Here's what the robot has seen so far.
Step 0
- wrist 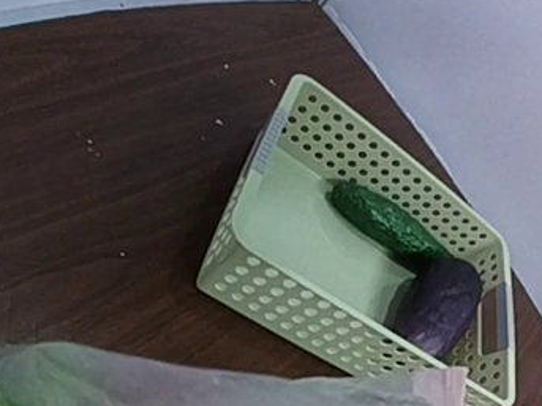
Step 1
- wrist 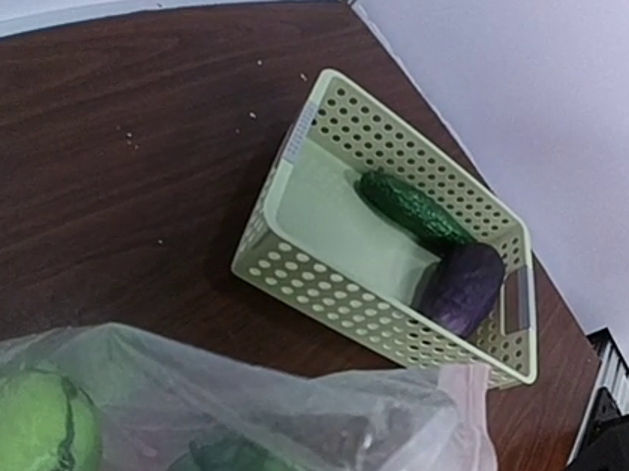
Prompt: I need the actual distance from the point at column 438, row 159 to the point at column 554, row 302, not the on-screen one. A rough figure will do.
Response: 33 cm

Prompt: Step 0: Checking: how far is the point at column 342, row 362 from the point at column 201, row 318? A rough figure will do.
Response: 12 cm

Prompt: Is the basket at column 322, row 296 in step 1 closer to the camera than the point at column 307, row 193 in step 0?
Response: Yes

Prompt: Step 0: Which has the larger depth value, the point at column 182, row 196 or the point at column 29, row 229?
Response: The point at column 182, row 196

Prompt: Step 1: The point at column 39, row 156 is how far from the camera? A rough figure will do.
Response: 35 cm

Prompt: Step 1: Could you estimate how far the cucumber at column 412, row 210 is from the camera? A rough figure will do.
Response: 51 cm

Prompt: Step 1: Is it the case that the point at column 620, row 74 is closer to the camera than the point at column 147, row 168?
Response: No

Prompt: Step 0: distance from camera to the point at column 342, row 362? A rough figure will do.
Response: 42 cm

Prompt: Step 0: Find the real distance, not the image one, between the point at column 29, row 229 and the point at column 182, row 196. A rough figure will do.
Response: 13 cm

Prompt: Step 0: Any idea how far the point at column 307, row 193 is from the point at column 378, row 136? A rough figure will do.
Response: 9 cm

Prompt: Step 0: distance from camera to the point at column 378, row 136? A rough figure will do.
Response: 50 cm

